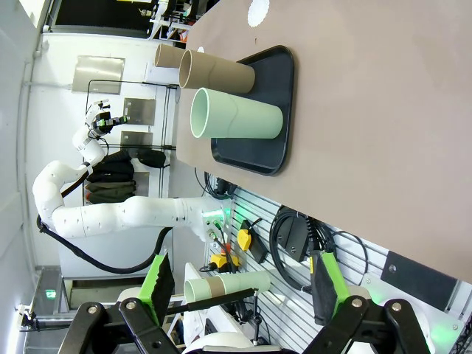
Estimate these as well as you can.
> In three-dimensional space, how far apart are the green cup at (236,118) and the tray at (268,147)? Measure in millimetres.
A string stretched from the green cup at (236,118) to the tray at (268,147) would measure 123 millimetres.
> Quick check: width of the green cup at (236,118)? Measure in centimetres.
Edge to edge, the green cup at (236,118) spans 7.4 centimetres.
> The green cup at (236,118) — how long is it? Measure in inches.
A ruler laid along the green cup at (236,118) would read about 7.0 inches.
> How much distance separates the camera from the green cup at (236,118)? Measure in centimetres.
The green cup at (236,118) is at a depth of 44.2 centimetres.
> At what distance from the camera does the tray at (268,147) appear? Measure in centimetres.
The camera is separated from the tray at (268,147) by 53.8 centimetres.
